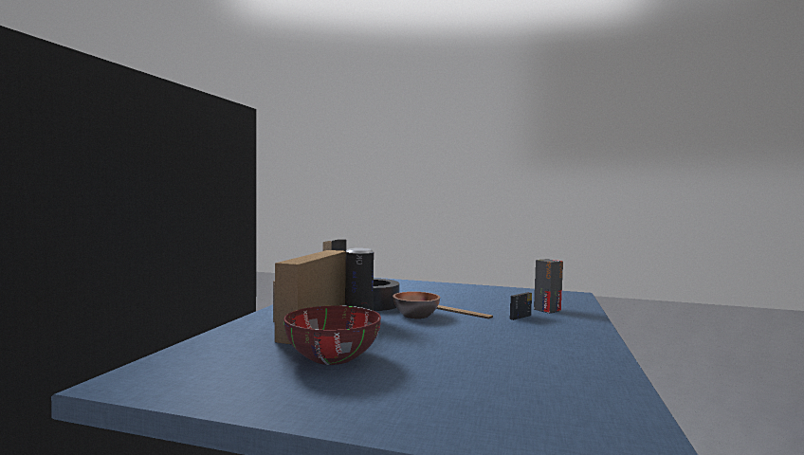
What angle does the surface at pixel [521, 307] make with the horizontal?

~90 degrees

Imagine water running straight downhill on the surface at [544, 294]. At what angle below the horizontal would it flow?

~90 degrees

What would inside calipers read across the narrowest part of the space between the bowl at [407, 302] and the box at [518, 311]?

~0.137 m

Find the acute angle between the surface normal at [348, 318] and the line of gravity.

~73 degrees

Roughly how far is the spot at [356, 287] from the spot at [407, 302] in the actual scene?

~0.100 m

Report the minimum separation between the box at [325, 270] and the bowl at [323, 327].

~0.012 m

